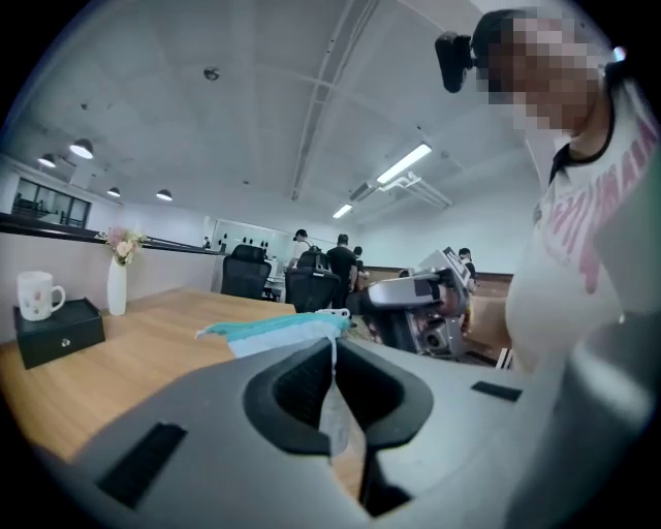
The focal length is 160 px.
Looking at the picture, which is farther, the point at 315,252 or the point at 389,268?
the point at 389,268

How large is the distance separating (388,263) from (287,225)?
352.7 cm

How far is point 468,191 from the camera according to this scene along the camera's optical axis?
7.268ft

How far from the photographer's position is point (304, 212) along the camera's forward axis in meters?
5.355

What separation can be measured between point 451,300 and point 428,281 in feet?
0.147

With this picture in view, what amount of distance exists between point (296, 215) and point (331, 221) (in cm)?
130.1

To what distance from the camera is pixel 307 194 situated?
4.988 meters

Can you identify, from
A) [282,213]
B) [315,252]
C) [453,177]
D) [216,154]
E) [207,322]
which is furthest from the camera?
[282,213]

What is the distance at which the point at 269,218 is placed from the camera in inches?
195.64

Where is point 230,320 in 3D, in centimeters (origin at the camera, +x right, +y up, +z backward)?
(-43.4, -25.8, -58.4)

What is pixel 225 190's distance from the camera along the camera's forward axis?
14.077ft

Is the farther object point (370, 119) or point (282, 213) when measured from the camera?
point (282, 213)

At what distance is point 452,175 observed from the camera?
2.259 m

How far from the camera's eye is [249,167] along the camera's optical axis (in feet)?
12.563

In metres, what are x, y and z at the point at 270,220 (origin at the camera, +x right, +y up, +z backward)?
(-2.062, 1.390, -4.987)

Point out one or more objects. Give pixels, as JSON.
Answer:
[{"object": "fabric", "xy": [278, 334]}]

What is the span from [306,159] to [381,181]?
170.9 cm

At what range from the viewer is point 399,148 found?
2311 millimetres
